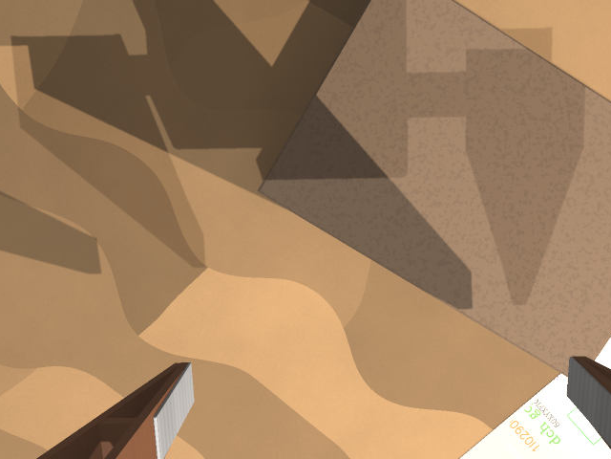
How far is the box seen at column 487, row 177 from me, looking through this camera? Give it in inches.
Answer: I'd estimate 6.0 in.
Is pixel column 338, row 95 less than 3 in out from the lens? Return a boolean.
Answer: false
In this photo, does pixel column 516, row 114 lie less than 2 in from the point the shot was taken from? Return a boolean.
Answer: false
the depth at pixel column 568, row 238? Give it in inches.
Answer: 6.1 in, roughly.
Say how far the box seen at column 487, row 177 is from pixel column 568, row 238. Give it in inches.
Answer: 1.3 in
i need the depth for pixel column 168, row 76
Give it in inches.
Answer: Close to 6.9 in.
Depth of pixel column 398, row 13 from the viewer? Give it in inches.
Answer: Estimated at 5.9 in.
